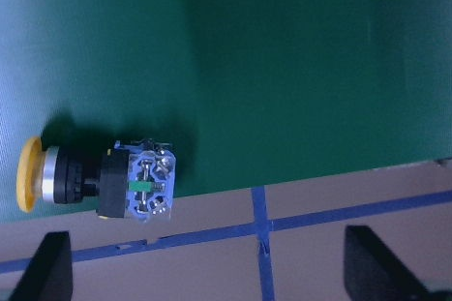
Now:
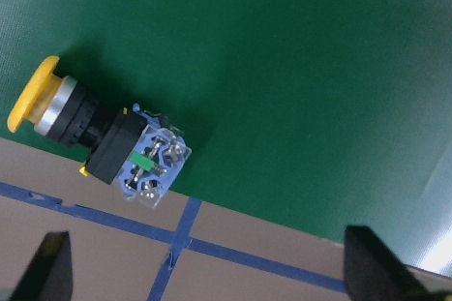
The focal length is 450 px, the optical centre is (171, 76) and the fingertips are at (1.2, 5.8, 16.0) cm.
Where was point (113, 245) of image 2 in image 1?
[208, 257]
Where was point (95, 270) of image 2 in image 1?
[203, 285]
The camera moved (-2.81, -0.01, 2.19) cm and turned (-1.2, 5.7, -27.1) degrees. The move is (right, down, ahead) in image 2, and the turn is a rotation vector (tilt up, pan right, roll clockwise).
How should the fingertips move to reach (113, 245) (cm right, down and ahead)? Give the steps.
Match in image 1: (208, 257)
Lens distortion: small
With the camera's turn undone = (208, 257) rotated by (1.2, -5.7, 27.1) degrees = (81, 234)
Disparity in x = 81 - 113 = -32 px
Pixels from centre = 81 - 171 = -90 px
Depth = (focal length × move right - pixels from centre × move ahead) / disparity = (450 × (-2.81) - (-90) × 2.19) / (-32) = (-1264.5 - (-197.1)) / (-32) = -1067.4 / (-32) = 33.4 cm
Right of the camera = (x - centre x) × depth / focal length = (113 - 171) × 33.4 / 450 = -4.3 cm
Down from the camera = (y - centre y) × depth / focal length = (245 - 76) × 33.4 / 450 = 12.5 cm
Offset = (right, down, depth) - fingertips = (-4.3, 12.5, 33.4) - (1.2, 5.8, 16.0) = (-5.5, 6.7, 17.4) cm
Would closing now pinch that exact spot? no
